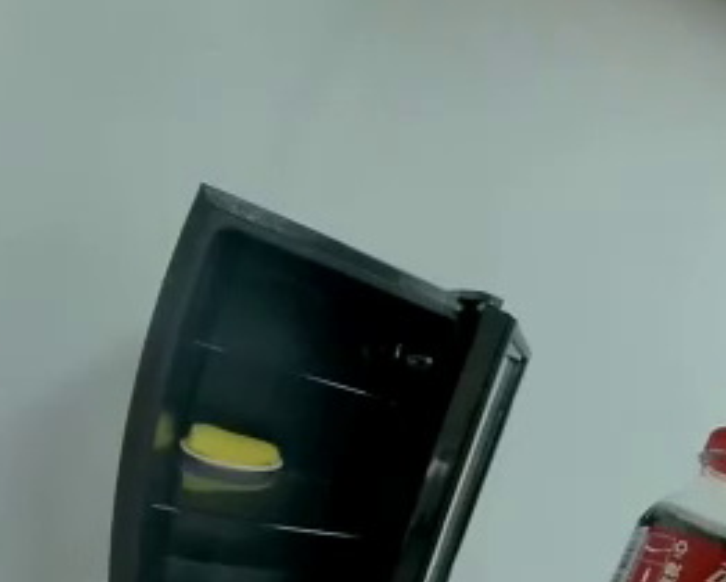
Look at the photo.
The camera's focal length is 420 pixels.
what is distance of the spot at (486,220) to the camera
(A) 117.8cm
(B) 310.4cm
(C) 191.2cm
A
what is distance of the spot at (608,342) to the camera
(A) 69.2cm
(B) 105.1cm
(C) 159.7cm
B
what is distance of the spot at (292,403) to the camera
(A) 132.6cm
(B) 80.6cm
(C) 49.0cm
B
what is distance of the spot at (281,231) to the camera
(A) 106.1cm
(B) 51.8cm
B
